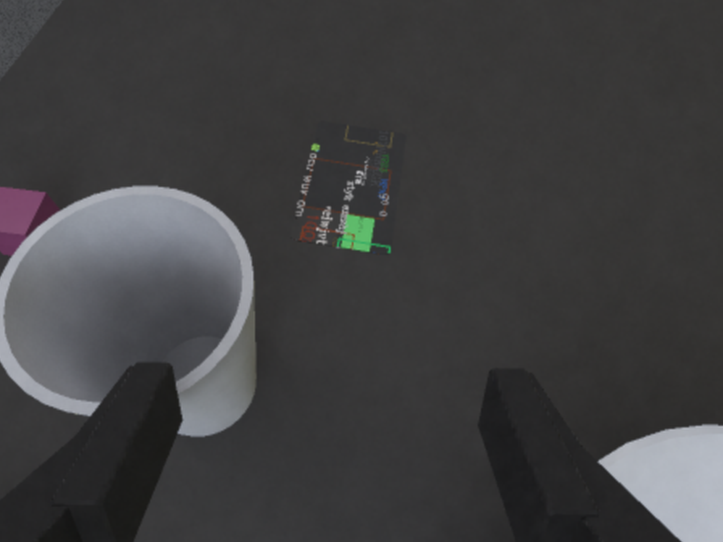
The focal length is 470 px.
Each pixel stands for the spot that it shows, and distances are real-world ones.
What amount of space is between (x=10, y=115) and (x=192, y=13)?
5.39 inches

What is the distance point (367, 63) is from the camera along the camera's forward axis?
318 millimetres

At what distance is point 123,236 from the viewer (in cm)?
15.0

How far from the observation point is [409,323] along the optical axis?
0.765 feet

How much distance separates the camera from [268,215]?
255 mm

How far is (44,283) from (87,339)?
0.095ft

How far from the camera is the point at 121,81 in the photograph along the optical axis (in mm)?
293

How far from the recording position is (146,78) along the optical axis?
0.30 meters

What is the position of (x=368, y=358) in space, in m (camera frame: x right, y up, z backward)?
(0.003, -0.042, -0.223)

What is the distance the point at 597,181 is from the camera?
28.7 cm

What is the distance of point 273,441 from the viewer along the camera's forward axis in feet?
0.66

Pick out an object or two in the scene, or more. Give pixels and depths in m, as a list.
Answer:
- cube [13, 216]: 0.214 m
- cup [131, 305]: 0.174 m

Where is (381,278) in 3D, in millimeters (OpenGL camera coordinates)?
(10, -4, -244)
